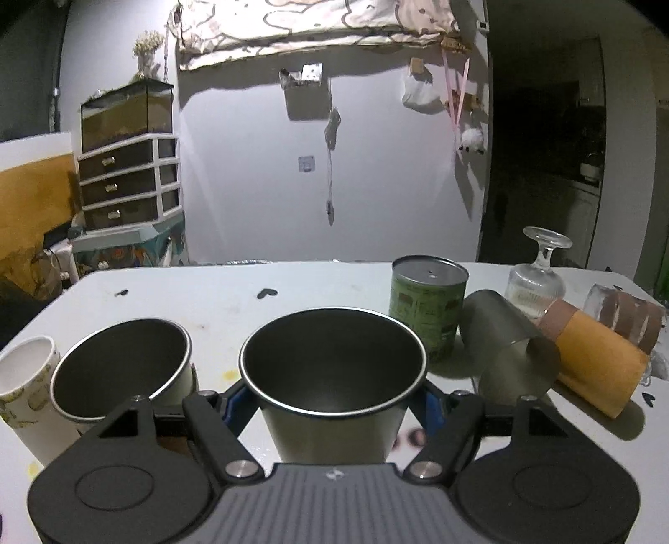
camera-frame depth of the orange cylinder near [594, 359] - 7.5 in
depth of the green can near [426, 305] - 10.1 in
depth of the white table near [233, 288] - 16.5 in
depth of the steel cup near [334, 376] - 6.9 in
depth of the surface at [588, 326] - 8.1 in
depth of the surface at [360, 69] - 31.1 in
